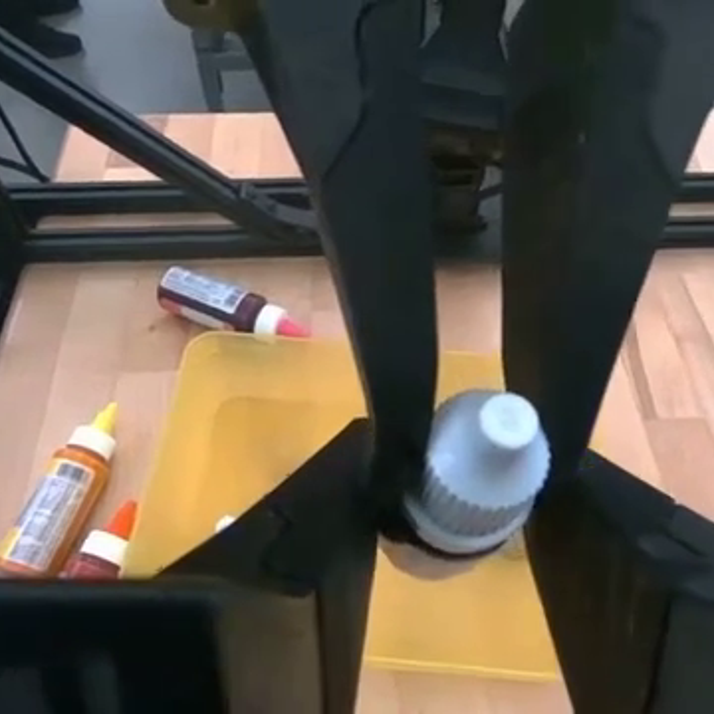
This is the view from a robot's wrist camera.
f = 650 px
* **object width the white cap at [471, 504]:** 14 millimetres
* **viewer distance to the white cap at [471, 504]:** 78 millimetres
